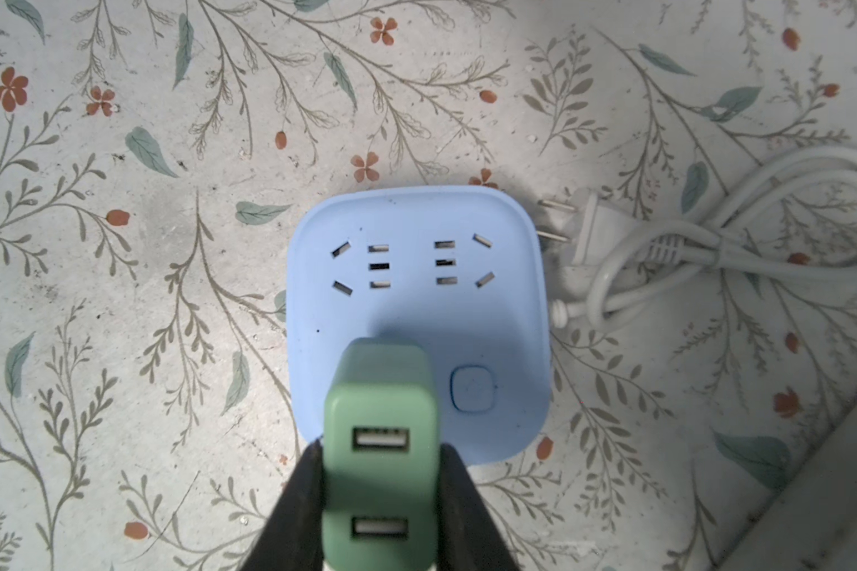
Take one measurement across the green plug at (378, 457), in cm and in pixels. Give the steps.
Physical size ≈ 2.5 cm
Edges: (323, 456), (439, 459)
Size in the image = √((439 − 323)² + (459 − 456)²) = 116 px
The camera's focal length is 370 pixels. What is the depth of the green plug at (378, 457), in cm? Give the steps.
Depth = focal length × physical size ÷ size in the image = 370 × 2.5 ÷ 116 = 8.0 cm
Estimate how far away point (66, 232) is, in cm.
17.8
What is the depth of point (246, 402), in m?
0.170
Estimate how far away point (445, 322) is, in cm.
13.9
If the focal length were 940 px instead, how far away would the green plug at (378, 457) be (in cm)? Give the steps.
Depth = focal length × physical size ÷ size in the image = 940 × 2.5 ÷ 116 = 20.3 cm
